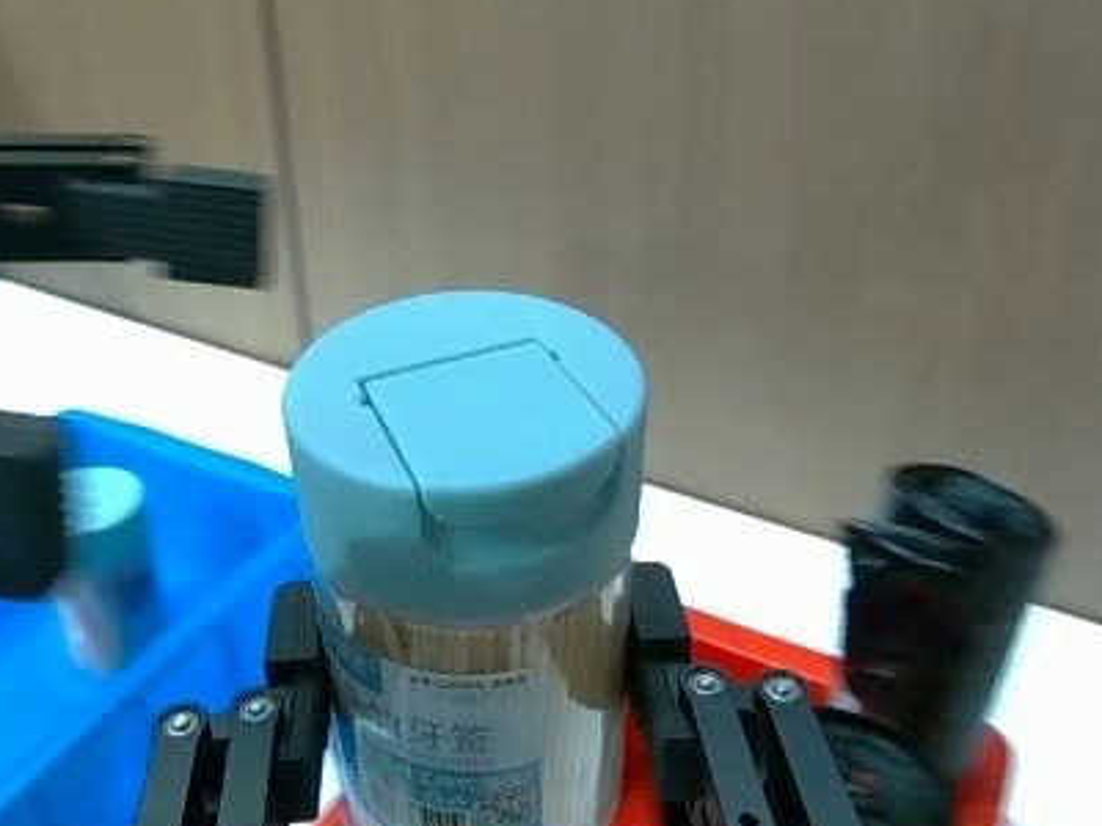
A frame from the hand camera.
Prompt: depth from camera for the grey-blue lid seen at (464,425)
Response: It's roughly 12.2 centimetres from the lens.

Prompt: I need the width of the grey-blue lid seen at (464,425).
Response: 4.0 centimetres or so.

